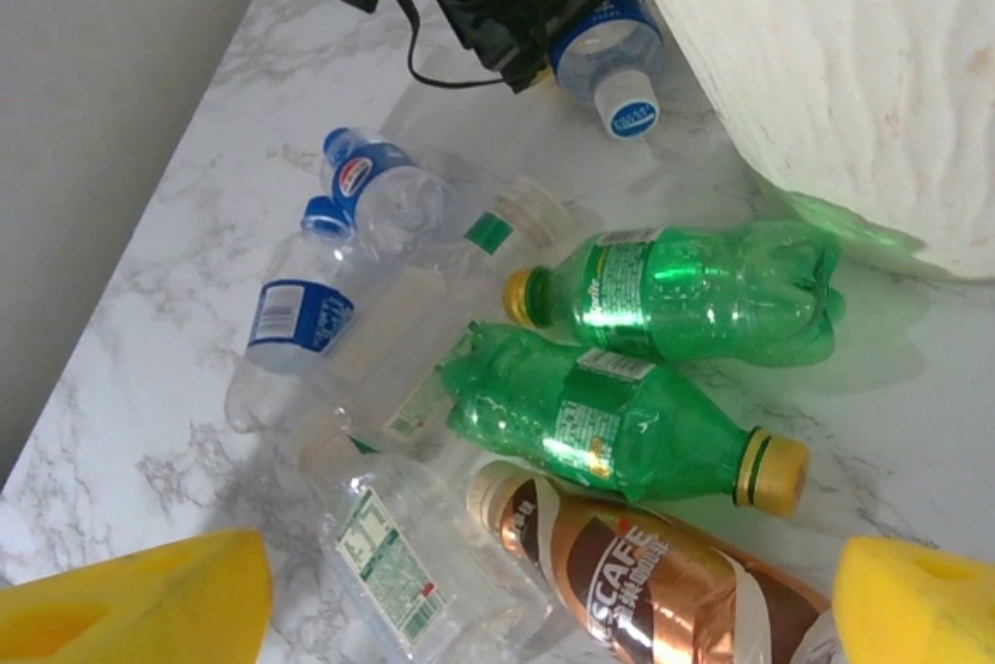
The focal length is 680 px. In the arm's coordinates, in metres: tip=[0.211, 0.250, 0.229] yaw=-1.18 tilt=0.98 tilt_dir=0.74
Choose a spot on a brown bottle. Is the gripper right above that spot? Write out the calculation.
Brown bottle: at (726, 633)
Where the gripper would land: (774, 615)
Gap right in the picture: about -0.016 m
Gap up in the picture: about -0.004 m
Picture right, in the arm's axes = (cos(yaw), sin(yaw)) = (cos(-1.18), sin(-1.18)) = (0.381, -0.925)
Picture up, in the arm's axes = (-sin(yaw), cos(yaw)) = (0.925, 0.381)
Move = gap right * picture right + gap up * picture up = -0.016 * (0.381, -0.925) + (-0.004) * (0.925, 0.381) = (-0.010, 0.013) m
New position = tip + move = (0.211, 0.250) + (-0.010, 0.013) = (0.201, 0.263) m
Distance to move = sqrt((-0.010)^2 + 0.013^2) = 0.016 m
Lined up (within 0.02 m)? 0.016 < 0.02, so yes
